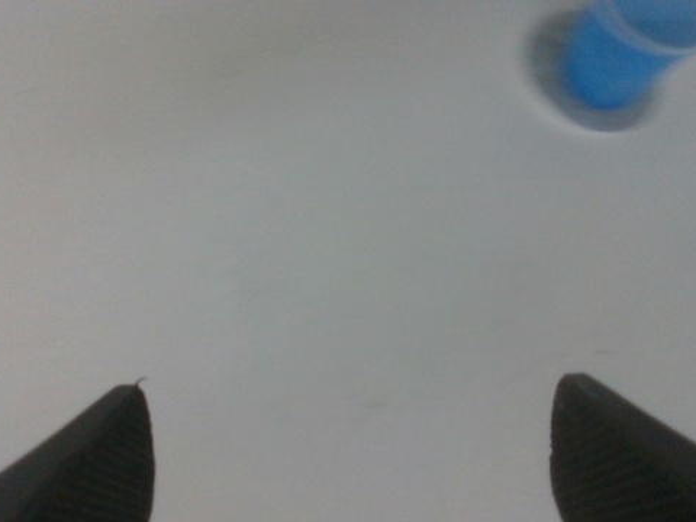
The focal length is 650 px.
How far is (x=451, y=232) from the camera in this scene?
0.387 m

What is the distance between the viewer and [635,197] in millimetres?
406

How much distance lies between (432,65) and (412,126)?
49 millimetres

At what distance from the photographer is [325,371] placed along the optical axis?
1.151 ft

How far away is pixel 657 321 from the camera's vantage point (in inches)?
14.96

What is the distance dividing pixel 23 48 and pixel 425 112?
0.253 metres

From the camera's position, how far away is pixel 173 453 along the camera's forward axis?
329 mm

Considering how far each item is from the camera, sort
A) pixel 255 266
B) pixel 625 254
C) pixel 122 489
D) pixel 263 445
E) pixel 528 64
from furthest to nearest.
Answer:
pixel 528 64 > pixel 625 254 > pixel 255 266 > pixel 263 445 > pixel 122 489

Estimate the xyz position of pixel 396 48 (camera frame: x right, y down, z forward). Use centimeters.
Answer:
(3.2, -13.9, 43.1)

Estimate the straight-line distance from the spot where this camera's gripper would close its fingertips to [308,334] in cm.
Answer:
24.0

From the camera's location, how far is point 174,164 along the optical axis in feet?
1.269

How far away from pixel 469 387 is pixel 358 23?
24.6 cm

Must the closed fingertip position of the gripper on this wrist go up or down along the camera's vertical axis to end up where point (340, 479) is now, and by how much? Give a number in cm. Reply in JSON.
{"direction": "down", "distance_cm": 8.2}

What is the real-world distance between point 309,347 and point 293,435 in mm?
47

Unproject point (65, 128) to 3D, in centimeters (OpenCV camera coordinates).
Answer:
(-16.7, -7.9, 38.9)

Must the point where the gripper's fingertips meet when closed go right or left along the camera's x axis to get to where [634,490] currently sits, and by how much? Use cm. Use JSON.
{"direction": "right", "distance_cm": 3.7}

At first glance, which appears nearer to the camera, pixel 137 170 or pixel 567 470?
pixel 567 470

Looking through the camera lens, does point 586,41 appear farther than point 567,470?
Yes

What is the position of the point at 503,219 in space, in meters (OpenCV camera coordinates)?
(0.093, -0.025, 0.393)

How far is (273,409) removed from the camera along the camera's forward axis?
341mm

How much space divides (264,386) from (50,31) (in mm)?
264

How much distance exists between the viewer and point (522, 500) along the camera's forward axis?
339 millimetres

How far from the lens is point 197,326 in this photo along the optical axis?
35.3 cm

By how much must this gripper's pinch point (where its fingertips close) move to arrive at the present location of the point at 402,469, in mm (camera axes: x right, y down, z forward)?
(26, 78, 219)

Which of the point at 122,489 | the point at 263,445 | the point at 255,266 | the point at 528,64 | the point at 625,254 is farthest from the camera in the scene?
the point at 528,64

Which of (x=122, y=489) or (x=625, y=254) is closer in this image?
(x=122, y=489)

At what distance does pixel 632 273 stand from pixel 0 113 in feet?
1.262
